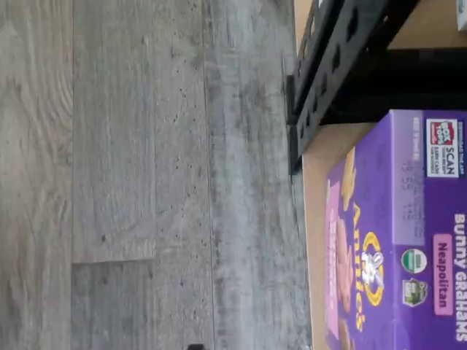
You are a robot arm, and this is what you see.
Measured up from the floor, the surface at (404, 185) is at twenty-seven centimetres.
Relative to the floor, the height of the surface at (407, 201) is twenty-seven centimetres.
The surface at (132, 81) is zero centimetres above the floor.
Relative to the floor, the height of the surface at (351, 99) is thirteen centimetres.
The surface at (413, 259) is twenty-seven centimetres above the floor.
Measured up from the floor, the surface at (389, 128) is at twenty-seven centimetres.
